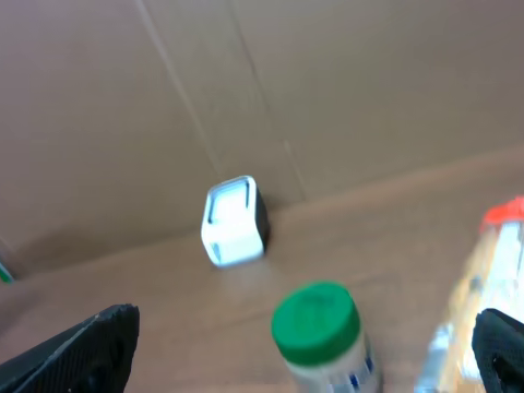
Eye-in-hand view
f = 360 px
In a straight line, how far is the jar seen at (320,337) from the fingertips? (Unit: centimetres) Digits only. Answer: 15.6
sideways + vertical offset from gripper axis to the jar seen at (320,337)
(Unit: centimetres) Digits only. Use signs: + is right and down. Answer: 0.9, 11.5
